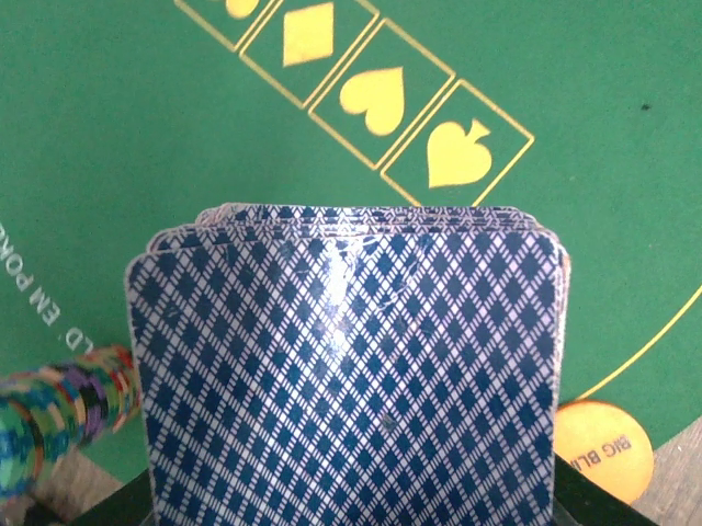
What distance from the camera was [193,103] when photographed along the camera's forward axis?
212mm

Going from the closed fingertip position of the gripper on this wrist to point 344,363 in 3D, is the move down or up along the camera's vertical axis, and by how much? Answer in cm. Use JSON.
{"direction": "up", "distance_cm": 2.1}

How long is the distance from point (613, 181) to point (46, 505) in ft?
1.093

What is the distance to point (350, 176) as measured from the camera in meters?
0.201

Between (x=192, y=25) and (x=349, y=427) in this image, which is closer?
(x=349, y=427)

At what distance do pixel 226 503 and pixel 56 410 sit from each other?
0.142m

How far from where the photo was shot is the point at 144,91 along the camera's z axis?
0.707 ft

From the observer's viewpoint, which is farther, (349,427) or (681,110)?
(681,110)

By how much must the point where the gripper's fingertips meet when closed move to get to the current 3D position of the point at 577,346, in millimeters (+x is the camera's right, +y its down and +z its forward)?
(97, 1, 93)

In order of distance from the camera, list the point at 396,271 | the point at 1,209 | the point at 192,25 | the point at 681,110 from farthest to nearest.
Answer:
the point at 1,209
the point at 192,25
the point at 681,110
the point at 396,271

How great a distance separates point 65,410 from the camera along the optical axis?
0.167m

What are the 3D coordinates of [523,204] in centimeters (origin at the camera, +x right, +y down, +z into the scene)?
(7.4, -2.8, 18.9)

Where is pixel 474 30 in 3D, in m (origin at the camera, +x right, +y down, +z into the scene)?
(0.053, -0.106, 0.190)

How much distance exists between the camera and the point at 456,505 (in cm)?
6.1

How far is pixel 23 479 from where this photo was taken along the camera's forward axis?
14.6cm

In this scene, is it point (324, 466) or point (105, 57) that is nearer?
point (324, 466)

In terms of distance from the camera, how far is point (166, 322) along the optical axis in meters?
0.055

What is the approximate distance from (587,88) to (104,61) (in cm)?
23.3

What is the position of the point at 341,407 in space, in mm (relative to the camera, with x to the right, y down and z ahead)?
(-2, 20, 60)

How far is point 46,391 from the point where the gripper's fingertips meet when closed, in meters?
0.140

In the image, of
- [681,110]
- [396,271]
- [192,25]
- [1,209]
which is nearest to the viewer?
[396,271]

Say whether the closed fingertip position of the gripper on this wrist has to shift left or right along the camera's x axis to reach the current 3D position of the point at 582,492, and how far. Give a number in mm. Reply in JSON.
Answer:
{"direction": "right", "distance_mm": 29}

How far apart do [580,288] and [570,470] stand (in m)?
0.144

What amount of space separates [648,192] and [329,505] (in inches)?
7.41

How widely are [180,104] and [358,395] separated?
202 millimetres

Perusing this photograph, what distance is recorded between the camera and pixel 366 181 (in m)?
0.200

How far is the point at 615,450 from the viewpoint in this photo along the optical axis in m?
0.184
